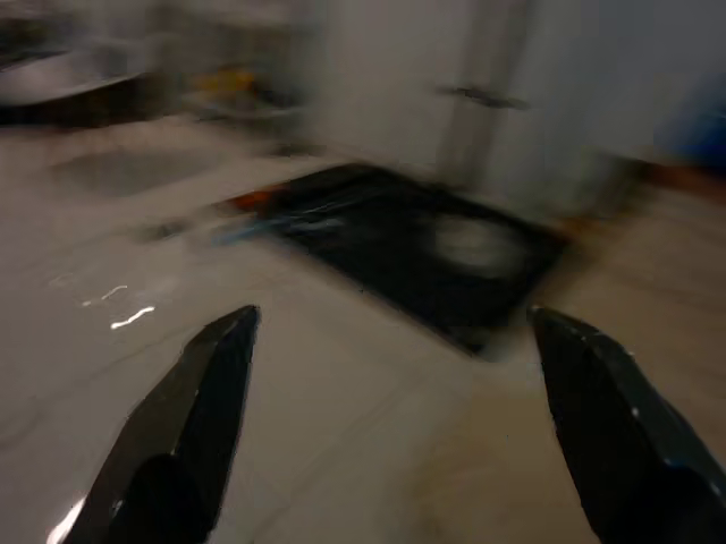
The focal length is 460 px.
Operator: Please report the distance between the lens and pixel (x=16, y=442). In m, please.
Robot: Around 0.843m.
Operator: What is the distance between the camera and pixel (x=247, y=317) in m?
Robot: Around 0.101m.
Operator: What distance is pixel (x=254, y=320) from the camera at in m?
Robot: Around 0.105m.
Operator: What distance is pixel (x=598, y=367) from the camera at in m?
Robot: Around 0.082m.
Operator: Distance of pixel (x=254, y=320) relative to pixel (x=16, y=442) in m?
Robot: Around 1.017m.
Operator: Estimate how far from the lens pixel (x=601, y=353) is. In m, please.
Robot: Around 0.083m.
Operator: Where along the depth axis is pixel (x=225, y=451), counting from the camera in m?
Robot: Around 0.082m.
